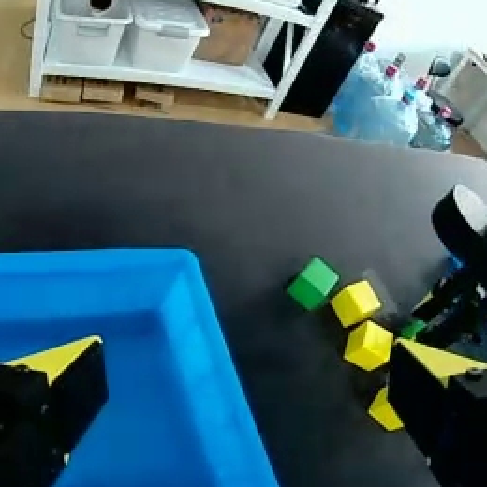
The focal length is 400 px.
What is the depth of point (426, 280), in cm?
44.3
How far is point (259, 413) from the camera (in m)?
0.27
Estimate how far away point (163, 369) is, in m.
0.26
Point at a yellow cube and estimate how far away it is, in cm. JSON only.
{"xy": [368, 347], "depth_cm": 30.7}
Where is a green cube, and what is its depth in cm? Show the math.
Pixel: (317, 278)
Opposite edges: (298, 302), (329, 267)
Size in the image = sqrt((329 - 298)^2 + (302 - 267)^2) = 47 px
Actual size: about 4.2 cm
Depth = focal length * actual size / size in the image = 400 * 4.2 / 47 = 35.7 cm
